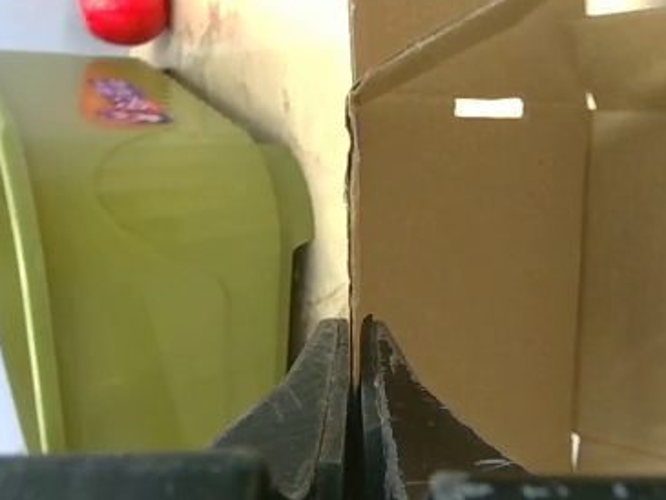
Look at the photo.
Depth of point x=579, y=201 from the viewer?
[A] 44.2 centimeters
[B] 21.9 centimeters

B

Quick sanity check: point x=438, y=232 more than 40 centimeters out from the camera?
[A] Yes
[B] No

B

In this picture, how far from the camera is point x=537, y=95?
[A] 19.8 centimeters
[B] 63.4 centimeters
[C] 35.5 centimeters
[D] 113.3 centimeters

A

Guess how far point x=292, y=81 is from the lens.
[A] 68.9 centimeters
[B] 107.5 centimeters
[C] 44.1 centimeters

C

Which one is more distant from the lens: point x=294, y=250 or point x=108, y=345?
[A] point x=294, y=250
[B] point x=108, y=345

A

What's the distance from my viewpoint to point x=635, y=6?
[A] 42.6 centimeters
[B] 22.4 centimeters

B

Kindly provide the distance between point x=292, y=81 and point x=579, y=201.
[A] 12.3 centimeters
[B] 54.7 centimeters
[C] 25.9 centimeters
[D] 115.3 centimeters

C

